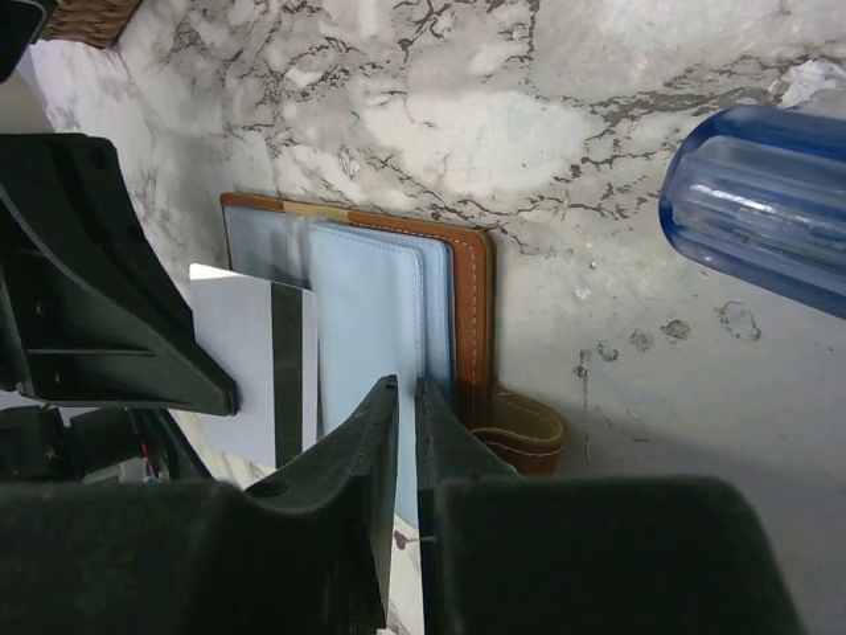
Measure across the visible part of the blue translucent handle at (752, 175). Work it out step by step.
Real span ≈ 2.4 cm
Opposite edges: (752, 107), (752, 283)
Apparent span = 283 - 107 = 176 px
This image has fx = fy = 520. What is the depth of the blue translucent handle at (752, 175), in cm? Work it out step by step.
Distance = focal length × real span / apparent span = 520 × 2.4 / 176 = 7.1 cm
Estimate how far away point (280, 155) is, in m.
0.20
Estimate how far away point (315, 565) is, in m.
0.06
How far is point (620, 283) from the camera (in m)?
0.11
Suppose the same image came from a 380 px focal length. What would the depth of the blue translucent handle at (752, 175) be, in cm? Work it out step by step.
Distance = focal length × real span / apparent span = 380 × 2.4 / 176 = 5.2 cm
